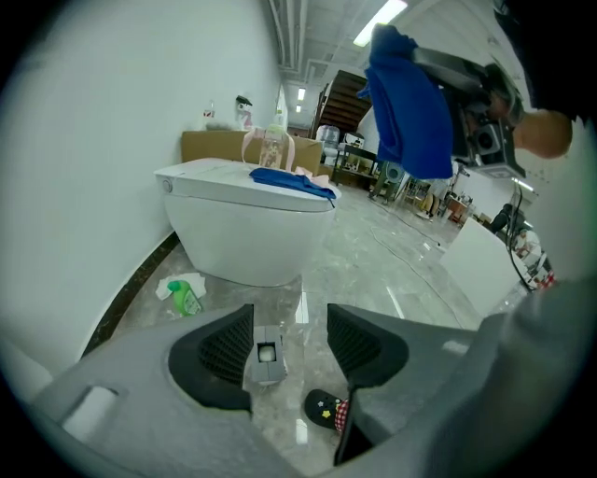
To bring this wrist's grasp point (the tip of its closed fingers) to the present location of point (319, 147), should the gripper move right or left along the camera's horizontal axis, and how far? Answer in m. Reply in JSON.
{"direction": "right", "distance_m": 0.122}

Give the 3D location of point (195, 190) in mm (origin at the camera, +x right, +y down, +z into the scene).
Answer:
(-296, -137, 362)

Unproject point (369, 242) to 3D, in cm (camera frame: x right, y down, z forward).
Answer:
(67.1, 4.9, 116.8)

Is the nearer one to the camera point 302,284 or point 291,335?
point 291,335

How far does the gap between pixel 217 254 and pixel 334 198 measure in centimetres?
48.3

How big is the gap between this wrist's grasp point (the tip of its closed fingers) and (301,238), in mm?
369

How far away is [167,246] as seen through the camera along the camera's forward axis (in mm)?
674

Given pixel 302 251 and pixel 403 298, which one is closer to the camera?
pixel 302 251

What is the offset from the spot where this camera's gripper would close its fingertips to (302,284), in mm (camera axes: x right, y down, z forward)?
(35, 193, 598)

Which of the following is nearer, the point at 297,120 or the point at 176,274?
the point at 176,274

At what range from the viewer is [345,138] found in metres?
3.406

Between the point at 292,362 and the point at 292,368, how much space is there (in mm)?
20

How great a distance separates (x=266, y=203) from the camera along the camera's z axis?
38.0 cm

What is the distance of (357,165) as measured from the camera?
2.946m

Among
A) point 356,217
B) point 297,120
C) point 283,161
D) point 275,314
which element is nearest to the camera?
point 275,314

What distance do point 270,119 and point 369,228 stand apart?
3.013 meters

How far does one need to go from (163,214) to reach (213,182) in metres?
0.577

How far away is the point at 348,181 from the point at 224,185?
11.378 ft

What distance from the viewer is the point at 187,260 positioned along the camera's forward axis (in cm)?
68.9

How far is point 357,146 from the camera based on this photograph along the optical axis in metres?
3.313

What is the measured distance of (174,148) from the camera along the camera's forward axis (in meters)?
0.570

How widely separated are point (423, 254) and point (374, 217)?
0.745 m

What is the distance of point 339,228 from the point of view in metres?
1.281

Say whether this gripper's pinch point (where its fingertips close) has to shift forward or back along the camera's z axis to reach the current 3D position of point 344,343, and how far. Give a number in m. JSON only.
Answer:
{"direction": "back", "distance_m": 0.037}

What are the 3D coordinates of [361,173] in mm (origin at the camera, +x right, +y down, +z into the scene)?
(1597, -1515, 3018)

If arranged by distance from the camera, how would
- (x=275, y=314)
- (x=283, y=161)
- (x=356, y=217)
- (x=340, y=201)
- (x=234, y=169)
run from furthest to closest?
1. (x=340, y=201)
2. (x=356, y=217)
3. (x=283, y=161)
4. (x=275, y=314)
5. (x=234, y=169)

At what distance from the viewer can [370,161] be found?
295.5cm
